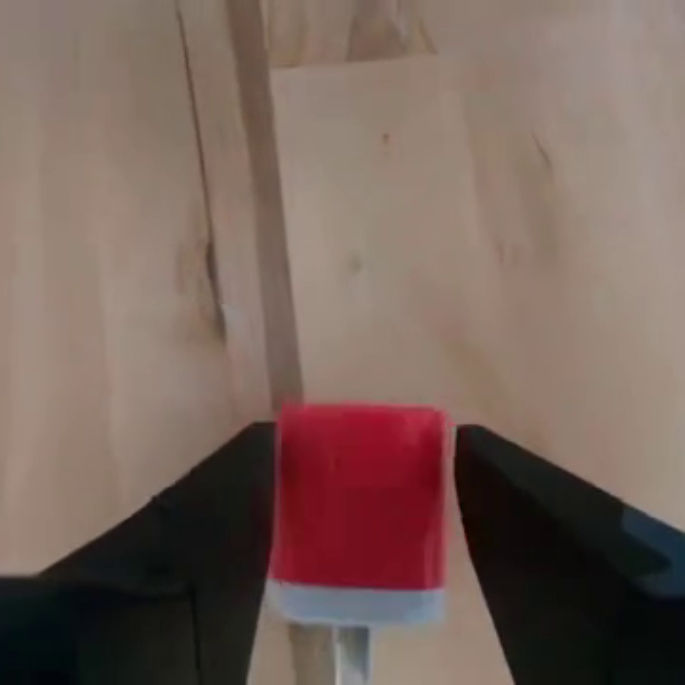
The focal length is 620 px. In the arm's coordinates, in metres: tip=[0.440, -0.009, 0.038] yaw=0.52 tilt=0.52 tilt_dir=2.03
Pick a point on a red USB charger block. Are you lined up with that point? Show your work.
Red USB charger block: pixel (356, 512)
Where the gripper would land: (374, 455)
Error right in the image ≈ -0.004 m
Error up in the image ≈ -0.011 m
Image right, in the arm's axes = (cos(yaw), sin(yaw)) = (cos(0.52), sin(0.52)) = (0.868, 0.497)
Image up, in the arm's axes = (-sin(yaw), cos(yaw)) = (-0.497, 0.868)
Move = error right · image right + error up · image up = -0.004 · (0.868, 0.497) + (-0.011) · (-0.497, 0.868) = (0.002, -0.012) m
New position = tip + move = (0.440, -0.009) + (0.002, -0.012) = (0.442, -0.021) m
Distance to move = √(0.002² + (-0.012)²) = 0.012 m
Lined up (within 0.02 m)? 0.012 < 0.02, so yes
